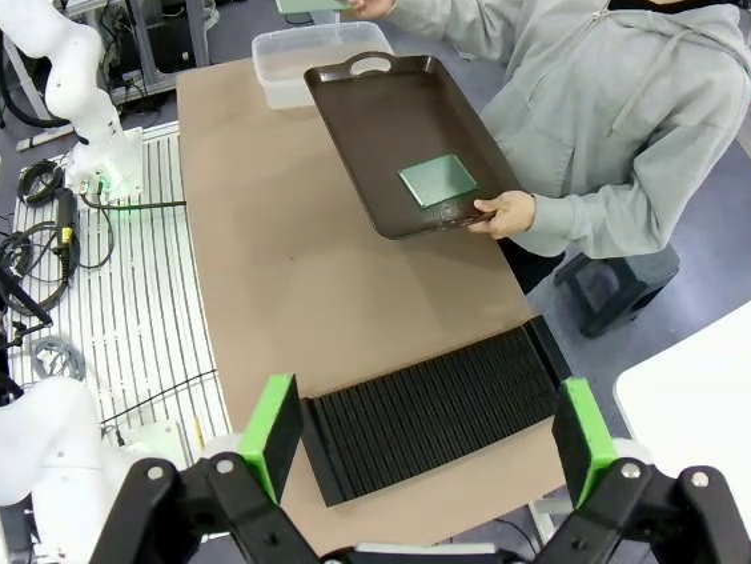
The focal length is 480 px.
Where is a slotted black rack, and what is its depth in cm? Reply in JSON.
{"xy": [374, 434], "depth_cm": 73.6}
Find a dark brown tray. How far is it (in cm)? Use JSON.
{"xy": [404, 116], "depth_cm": 86.1}
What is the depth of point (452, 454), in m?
0.74
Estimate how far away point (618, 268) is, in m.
1.68
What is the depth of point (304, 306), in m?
0.85
